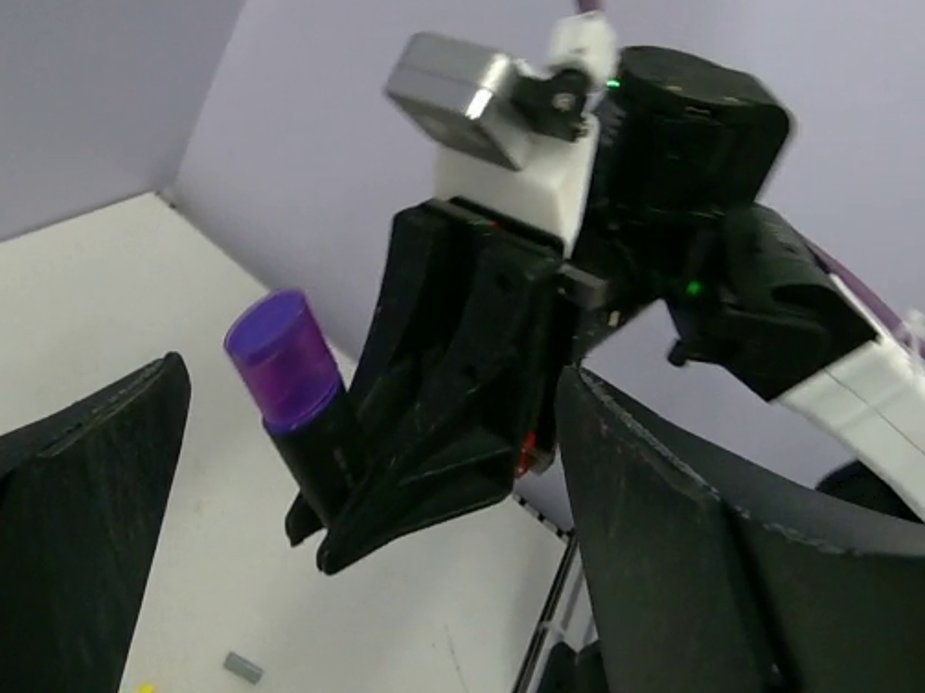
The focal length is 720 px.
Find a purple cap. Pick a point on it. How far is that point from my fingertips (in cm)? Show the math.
Where the fingertips would meet: at (371, 379), depth ≈ 14.9 cm
Purple cap: at (278, 348), depth ≈ 18.6 cm
Forward = object depth − fingertip depth = 18.6 − 14.9 = 3.7 cm
Right of the fingertips ≈ -2.5 cm
Down from the fingertips ≈ -0.4 cm
Distance = √(forward² + right² + down²) = √(3.7² + (-2.5)² + (-0.4)²) = 4.5 cm
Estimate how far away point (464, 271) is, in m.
0.26
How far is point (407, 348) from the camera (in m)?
0.26
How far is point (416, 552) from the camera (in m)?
0.75
